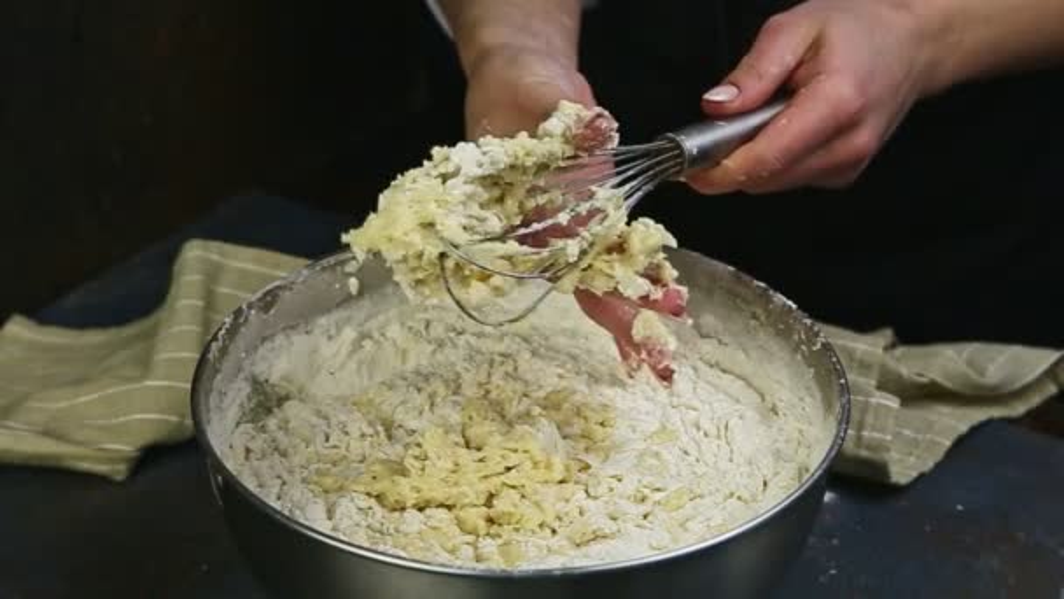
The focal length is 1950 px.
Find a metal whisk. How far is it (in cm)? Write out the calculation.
Location: (608, 177)
Edges: (450, 296), (783, 100)
Size in the image = sqrt((783 - 450)^2 + (296 - 100)^2) = 386 px
True size: about 19.2 cm
Distance = focal length * true size / size in the image = 1950 * 19.2 / 386 = 97.0 cm
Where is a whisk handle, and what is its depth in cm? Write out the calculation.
Location: (721, 135)
Edges: (683, 151), (786, 102)
Size in the image = sqrt((786 - 683)^2 + (151 - 102)^2) = 114 px
True size: about 5.7 cm
Distance = focal length * true size / size in the image = 1950 * 5.7 / 114 = 97.5 cm
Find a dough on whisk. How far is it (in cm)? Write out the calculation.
Location: (501, 207)
Edges: (343, 235), (658, 225)
Size in the image = sqrt((658 - 343)^2 + (235 - 225)^2) = 315 px
True size: about 15.3 cm
Distance = focal length * true size / size in the image = 1950 * 15.3 / 315 = 94.7 cm
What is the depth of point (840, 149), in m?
1.065
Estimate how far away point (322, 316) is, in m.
1.083
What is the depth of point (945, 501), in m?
1.099
